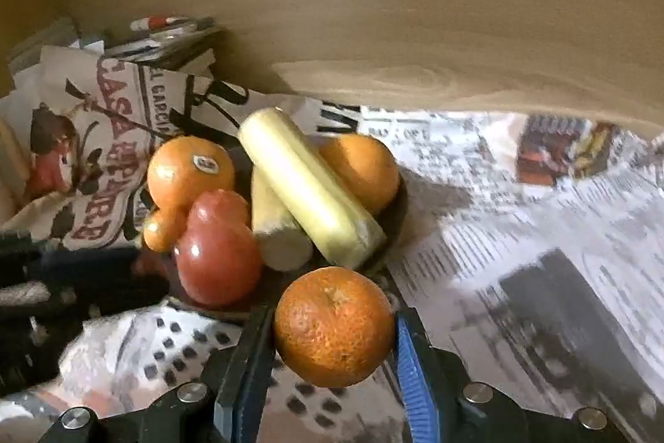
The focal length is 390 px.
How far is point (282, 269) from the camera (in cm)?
24.2
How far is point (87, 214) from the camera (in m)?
0.330
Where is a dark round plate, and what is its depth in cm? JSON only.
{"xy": [273, 283], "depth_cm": 23.2}
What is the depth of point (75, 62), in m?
0.322
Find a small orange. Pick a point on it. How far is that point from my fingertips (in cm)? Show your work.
Where the fingertips would meet: at (334, 331), depth ~ 12.9 cm
Small orange: at (333, 317), depth ~ 10.6 cm
Forward = object depth - fingertip depth = 10.6 - 12.9 = -2.3 cm
Right of the fingertips ~ -0.1 cm
Down from the fingertips ~ -1.1 cm
Straight-line distance = sqrt(forward**2 + right**2 + down**2) = sqrt((-2.3)**2 + (-0.1)**2 + (-1.1)**2) = 2.6 cm
